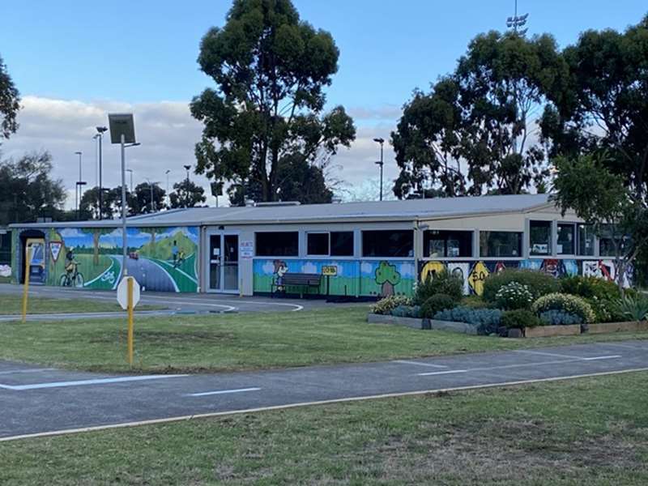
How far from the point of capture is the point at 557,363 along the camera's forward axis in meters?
14.7

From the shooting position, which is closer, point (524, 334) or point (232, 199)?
point (524, 334)

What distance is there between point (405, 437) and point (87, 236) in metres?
32.2

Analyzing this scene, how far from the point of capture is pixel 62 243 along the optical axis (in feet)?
130

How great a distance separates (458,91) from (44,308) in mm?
34526

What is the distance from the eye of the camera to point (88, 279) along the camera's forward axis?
127ft

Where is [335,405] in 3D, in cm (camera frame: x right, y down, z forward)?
(13, 173, 1003)

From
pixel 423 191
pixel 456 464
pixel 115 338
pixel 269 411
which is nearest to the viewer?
pixel 456 464

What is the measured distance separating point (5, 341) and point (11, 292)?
1829cm

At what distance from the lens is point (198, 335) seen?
57.8 ft

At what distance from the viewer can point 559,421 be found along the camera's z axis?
9.16 m

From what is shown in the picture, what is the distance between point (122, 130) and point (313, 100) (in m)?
30.1

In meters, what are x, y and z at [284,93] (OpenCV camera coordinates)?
(-2.15, -8.17, 51.31)

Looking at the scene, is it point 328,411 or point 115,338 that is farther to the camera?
point 115,338

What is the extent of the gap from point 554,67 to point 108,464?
4668cm

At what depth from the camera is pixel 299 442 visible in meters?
7.98

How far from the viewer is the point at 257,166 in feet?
169

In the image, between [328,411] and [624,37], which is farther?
[624,37]

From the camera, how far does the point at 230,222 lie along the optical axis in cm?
3356

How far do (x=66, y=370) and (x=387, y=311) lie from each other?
34.9ft

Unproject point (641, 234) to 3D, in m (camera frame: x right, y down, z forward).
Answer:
(7.82, -0.21, 23.09)

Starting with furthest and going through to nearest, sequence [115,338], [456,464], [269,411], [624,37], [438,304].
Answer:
[624,37], [438,304], [115,338], [269,411], [456,464]

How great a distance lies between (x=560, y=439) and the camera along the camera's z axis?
327 inches
